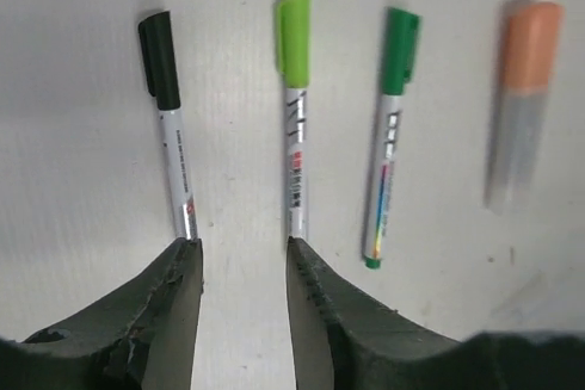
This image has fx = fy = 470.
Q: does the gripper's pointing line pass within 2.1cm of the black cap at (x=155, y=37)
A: No.
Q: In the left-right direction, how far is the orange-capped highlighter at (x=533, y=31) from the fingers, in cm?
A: That's 14.6cm right.
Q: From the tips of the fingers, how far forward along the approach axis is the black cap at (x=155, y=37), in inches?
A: That'd be 3.8in.
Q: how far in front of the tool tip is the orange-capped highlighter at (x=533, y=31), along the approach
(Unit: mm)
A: Around 133mm to go.
